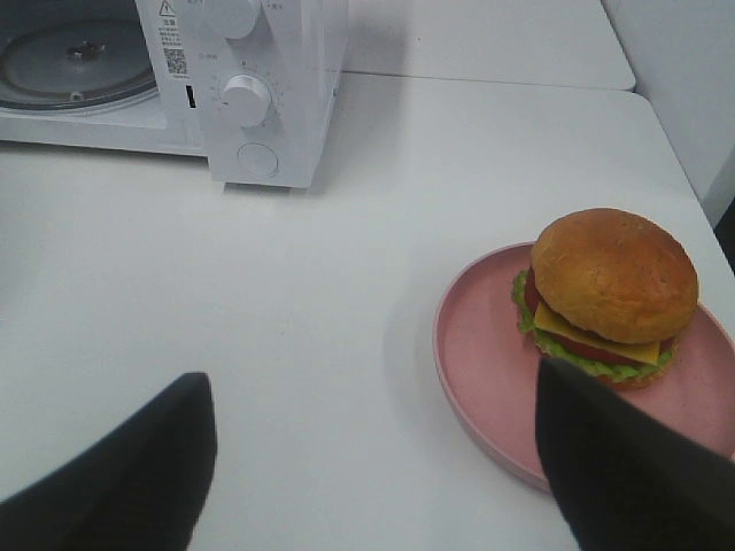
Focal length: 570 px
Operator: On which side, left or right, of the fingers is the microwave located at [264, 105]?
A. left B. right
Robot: A.
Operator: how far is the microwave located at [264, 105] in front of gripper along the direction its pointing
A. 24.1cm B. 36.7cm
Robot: B.
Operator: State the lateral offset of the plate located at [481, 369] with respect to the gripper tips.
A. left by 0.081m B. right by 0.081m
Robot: B.
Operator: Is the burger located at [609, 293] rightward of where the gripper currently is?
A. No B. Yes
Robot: B.
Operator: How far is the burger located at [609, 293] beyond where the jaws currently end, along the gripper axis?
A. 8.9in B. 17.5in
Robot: A.
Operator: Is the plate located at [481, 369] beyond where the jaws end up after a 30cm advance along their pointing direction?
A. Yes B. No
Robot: B.
